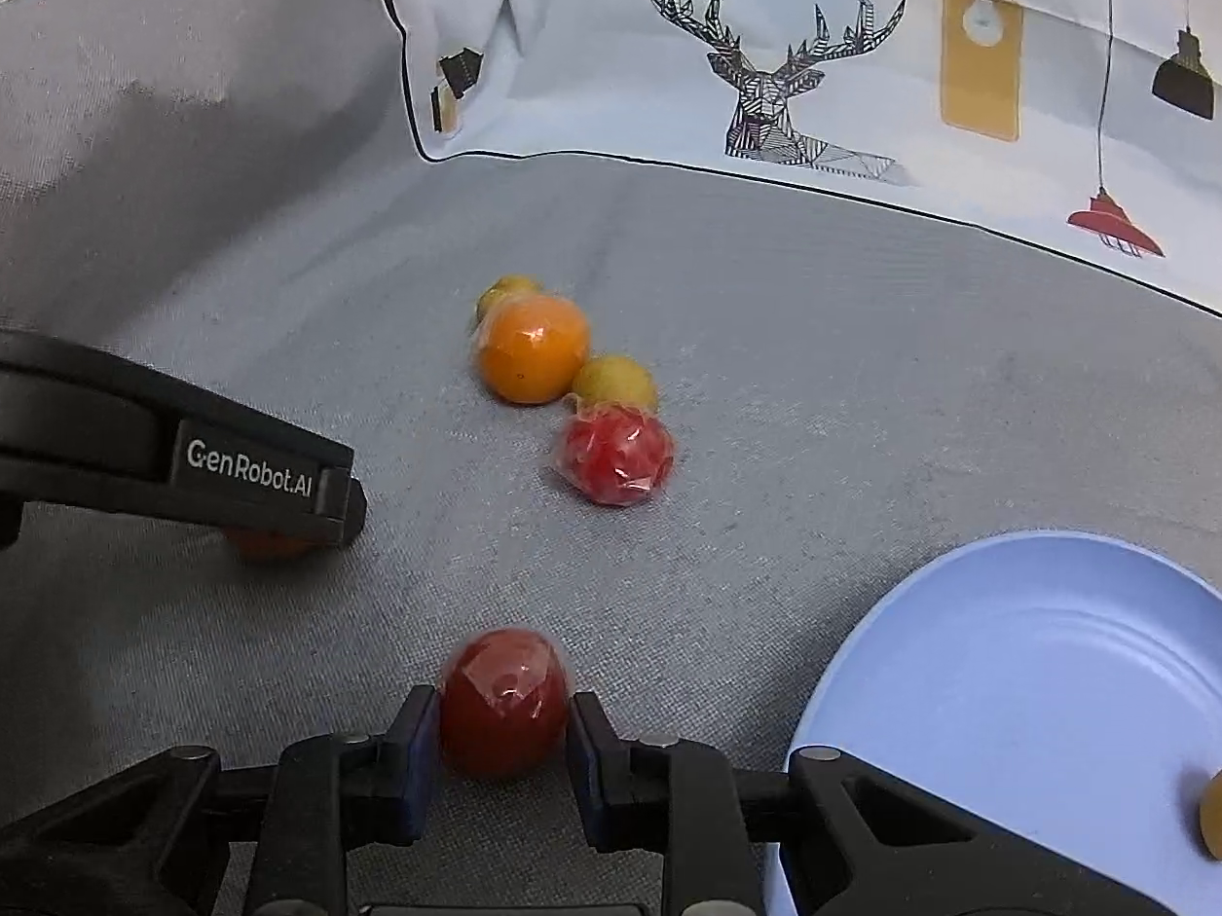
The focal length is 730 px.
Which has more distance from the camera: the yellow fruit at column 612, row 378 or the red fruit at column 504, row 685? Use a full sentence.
Of the red fruit at column 504, row 685 and the yellow fruit at column 612, row 378, the one sitting further away is the yellow fruit.
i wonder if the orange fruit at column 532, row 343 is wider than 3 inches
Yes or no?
no
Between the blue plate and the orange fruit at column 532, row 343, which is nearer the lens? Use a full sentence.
Comparing the orange fruit at column 532, row 343 with the blue plate, the nearer to the camera is the blue plate.
